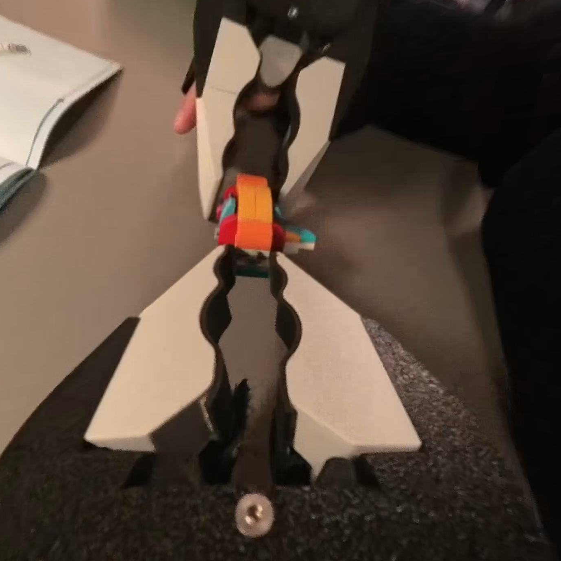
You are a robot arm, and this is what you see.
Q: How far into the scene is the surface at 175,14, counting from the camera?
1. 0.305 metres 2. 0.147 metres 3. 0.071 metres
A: 1. 0.305 metres
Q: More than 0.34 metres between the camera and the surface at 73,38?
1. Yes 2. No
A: 2. No
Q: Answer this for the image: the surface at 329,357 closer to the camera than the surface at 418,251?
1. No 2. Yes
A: 2. Yes
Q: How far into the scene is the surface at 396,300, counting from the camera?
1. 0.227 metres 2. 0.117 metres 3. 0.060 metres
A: 1. 0.227 metres
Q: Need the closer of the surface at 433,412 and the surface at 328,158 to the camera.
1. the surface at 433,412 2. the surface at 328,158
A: 1. the surface at 433,412
